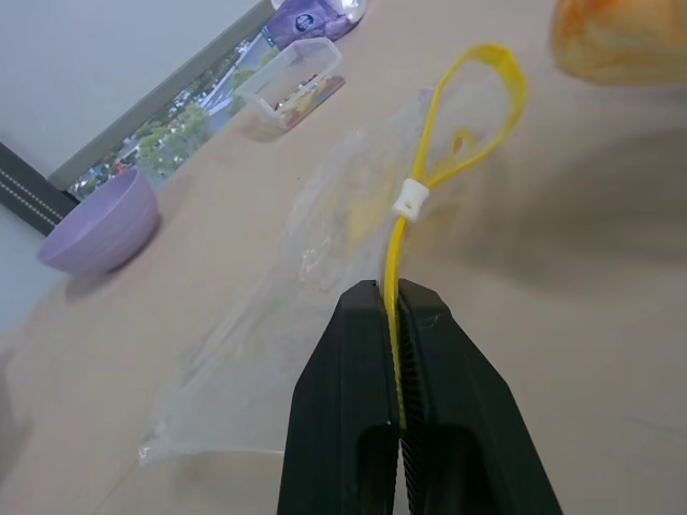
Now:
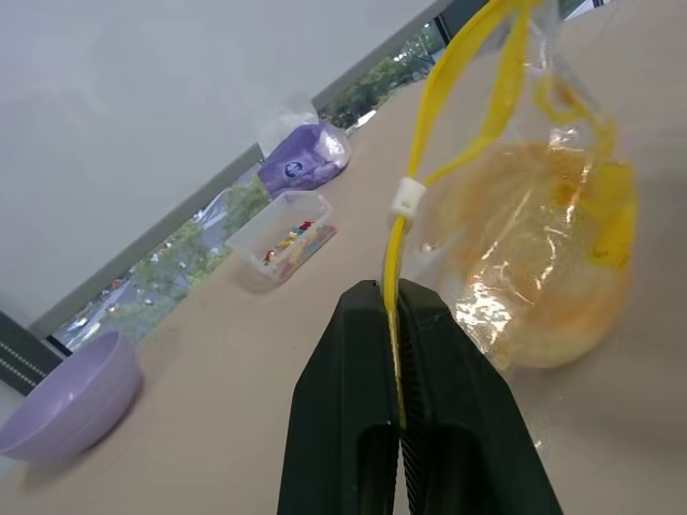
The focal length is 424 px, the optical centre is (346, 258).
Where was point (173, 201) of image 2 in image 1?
[180, 58]
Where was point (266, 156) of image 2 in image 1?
[277, 8]
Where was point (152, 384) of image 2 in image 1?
[169, 220]
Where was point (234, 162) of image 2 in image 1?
[243, 19]
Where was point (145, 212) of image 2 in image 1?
[152, 69]
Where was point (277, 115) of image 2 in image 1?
out of view
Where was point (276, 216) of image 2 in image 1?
[285, 68]
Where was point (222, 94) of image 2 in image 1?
out of view
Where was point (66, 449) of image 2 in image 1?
[96, 265]
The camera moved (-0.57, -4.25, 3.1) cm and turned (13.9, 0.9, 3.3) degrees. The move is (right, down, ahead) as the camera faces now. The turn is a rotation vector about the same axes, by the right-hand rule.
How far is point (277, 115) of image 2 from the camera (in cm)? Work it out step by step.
Same point in image 1: out of view, so can't triangulate
Depth ~ 57.9 cm
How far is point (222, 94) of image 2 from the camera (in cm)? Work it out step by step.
Same point in image 1: out of view, so can't triangulate
Depth ~ 71.2 cm
